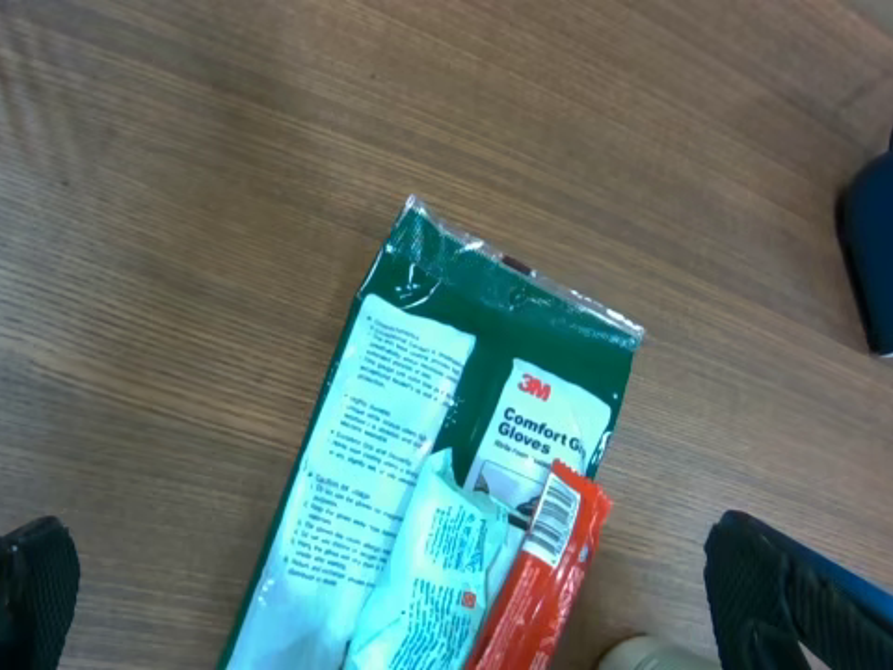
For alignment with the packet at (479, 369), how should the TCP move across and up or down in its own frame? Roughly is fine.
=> right: 4 cm / down: 6 cm
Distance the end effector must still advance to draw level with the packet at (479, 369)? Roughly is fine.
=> 16 cm
